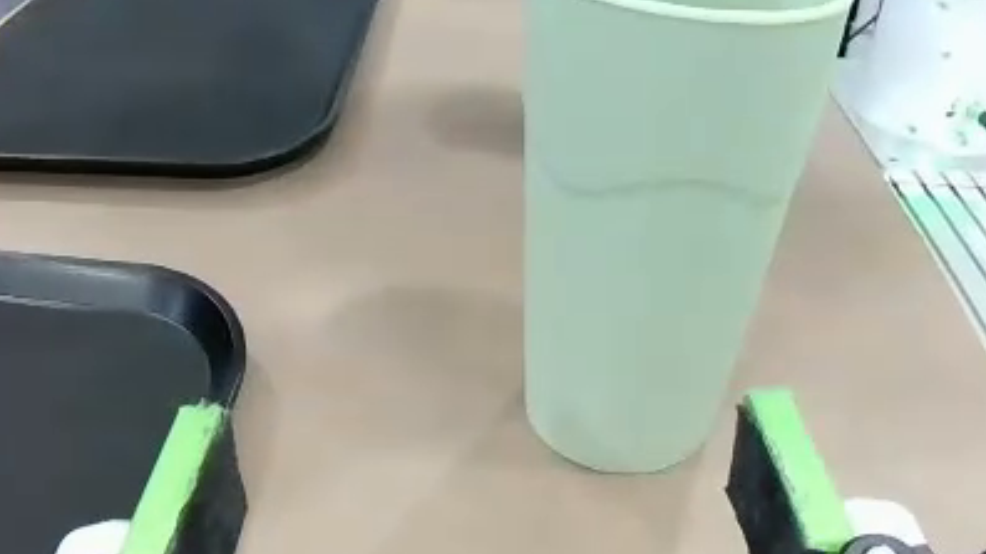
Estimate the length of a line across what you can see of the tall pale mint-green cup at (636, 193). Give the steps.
Physical size ≈ 7.2 cm
Opposite edges: (527, 193), (791, 193)
Size in pixels = 791 − 527 = 264 px
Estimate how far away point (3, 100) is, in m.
0.493
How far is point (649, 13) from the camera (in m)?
0.196
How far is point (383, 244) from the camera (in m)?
0.389
